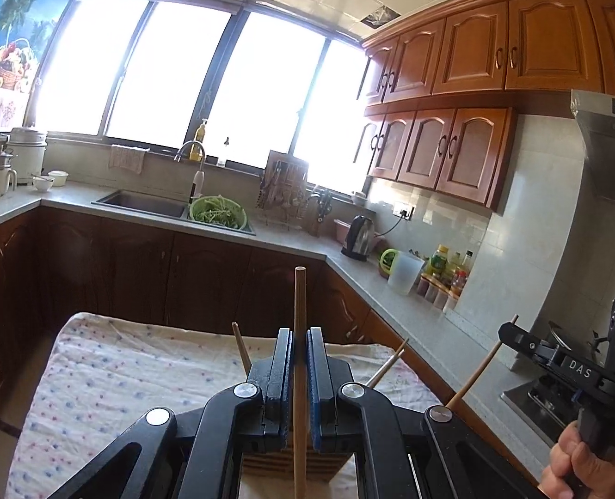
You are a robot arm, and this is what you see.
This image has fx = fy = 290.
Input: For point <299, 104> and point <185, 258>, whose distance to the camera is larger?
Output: point <299, 104>
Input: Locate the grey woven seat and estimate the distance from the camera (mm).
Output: not in view
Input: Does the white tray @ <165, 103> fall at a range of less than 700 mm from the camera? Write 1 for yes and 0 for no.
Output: not visible
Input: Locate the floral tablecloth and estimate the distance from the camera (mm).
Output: <126, 368>, 389 mm
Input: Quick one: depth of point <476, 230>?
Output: ~1199 mm
